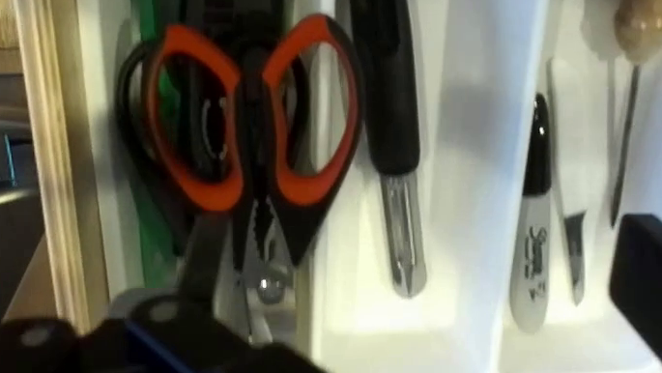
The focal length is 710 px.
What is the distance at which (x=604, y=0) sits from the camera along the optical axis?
344 millimetres

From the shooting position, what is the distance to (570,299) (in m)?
0.395

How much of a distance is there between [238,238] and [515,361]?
16.4 centimetres

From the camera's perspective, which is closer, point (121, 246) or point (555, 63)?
point (121, 246)

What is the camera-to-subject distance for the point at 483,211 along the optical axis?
352 millimetres

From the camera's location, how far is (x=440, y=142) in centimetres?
36.1

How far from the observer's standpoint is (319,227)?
0.315 meters

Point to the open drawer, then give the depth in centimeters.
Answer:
[32,3], 22.8 centimeters

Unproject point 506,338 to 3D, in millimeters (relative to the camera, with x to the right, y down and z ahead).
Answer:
(92, 80, 384)

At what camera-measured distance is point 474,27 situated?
1.091 feet

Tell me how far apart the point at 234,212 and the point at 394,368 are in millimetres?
126

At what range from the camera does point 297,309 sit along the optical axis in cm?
33.9

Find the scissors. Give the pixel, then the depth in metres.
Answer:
(306,187), 0.303 metres

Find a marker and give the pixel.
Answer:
(532,254)

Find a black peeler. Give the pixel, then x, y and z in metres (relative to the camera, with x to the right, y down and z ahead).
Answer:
(390, 70), at (0.027, -0.054, 0.326)

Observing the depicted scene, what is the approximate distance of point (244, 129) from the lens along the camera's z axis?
28.7 cm

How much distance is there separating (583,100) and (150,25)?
0.216 m

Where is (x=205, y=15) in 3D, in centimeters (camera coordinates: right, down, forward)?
(-5.5, -7.4, 30.2)

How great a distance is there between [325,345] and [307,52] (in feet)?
0.501

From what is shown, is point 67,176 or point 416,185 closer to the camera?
point 67,176

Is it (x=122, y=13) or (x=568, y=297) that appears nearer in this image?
(x=122, y=13)
